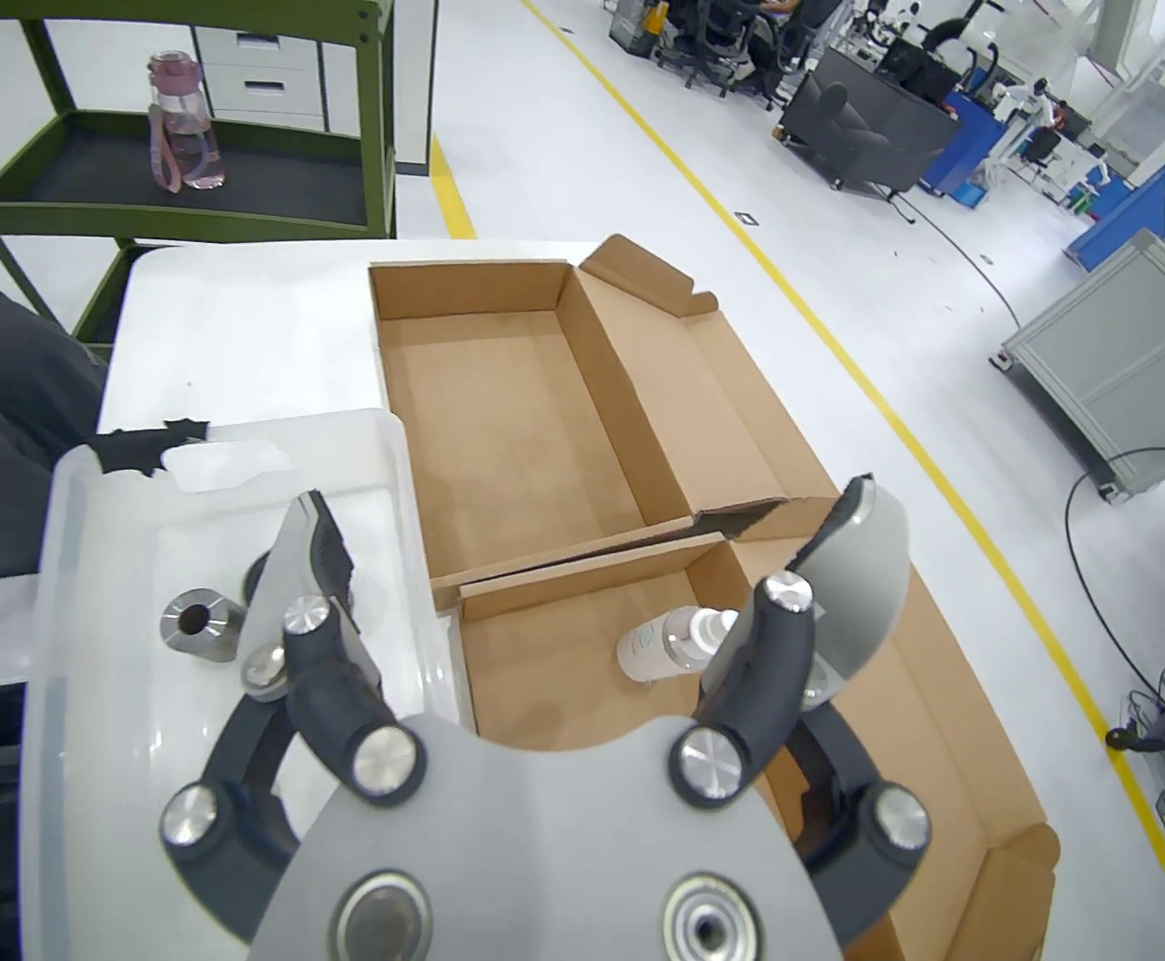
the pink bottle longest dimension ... 22 cm.
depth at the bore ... 26 cm.
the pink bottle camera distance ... 70 cm.
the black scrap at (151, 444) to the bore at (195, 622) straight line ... 11 cm.
